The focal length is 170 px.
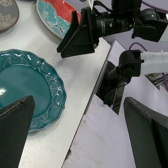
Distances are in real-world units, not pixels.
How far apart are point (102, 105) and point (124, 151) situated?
0.503 feet

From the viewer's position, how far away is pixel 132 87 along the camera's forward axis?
2.337 feet

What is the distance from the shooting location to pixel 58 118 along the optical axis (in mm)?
389

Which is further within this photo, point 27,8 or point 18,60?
point 27,8

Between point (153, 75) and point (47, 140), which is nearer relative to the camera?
point (47, 140)

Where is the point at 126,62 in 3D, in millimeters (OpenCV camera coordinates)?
(131, -66, 504)

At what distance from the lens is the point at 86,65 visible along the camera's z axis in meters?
0.582

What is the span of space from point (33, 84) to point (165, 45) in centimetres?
63.0

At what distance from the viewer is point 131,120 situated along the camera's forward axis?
0.415 ft

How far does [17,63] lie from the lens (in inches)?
15.82

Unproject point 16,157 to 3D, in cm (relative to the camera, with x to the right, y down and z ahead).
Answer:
(-4.8, 5.2, 11.6)

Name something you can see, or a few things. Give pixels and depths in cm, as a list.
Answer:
- teal plate (18, 86): 38.0 cm

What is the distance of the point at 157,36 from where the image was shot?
38.5 centimetres

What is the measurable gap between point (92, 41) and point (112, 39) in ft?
1.533

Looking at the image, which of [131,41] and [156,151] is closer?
[156,151]

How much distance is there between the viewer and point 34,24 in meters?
0.513

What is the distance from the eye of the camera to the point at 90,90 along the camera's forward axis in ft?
1.759

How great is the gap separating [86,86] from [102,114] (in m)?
0.103
